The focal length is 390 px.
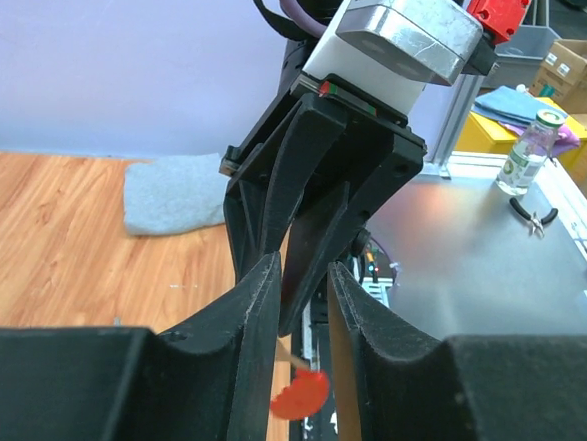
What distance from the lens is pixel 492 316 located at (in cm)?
59.0

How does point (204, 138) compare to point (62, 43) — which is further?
point (204, 138)

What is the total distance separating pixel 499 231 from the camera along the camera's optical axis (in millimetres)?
717

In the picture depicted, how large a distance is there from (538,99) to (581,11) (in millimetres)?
3479

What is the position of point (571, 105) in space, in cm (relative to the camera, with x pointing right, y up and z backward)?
(103.0, 42.6, -140.0)

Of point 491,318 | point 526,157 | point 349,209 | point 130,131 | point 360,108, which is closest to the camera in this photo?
point 360,108

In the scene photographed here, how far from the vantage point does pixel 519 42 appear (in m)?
2.132

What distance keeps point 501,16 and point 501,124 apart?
3.946ft

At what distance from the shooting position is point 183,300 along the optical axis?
57.8cm

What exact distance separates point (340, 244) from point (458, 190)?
0.666 metres

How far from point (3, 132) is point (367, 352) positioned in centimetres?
98.7

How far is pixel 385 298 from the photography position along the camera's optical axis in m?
0.602

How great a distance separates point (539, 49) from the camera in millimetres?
2143

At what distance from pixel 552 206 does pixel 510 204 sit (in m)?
0.088

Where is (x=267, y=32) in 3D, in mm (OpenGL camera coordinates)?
(-45, 323, -666)

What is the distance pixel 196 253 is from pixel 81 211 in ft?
0.748

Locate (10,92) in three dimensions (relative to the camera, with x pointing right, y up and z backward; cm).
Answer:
(-54.0, 24.4, -74.8)

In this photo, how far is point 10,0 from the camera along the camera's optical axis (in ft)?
2.078

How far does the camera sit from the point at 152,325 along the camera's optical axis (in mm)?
548

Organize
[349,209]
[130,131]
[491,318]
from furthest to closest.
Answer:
[130,131] → [491,318] → [349,209]

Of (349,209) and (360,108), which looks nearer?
(360,108)

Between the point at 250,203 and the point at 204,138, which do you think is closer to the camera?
the point at 250,203

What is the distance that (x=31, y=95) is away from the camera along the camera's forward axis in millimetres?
752
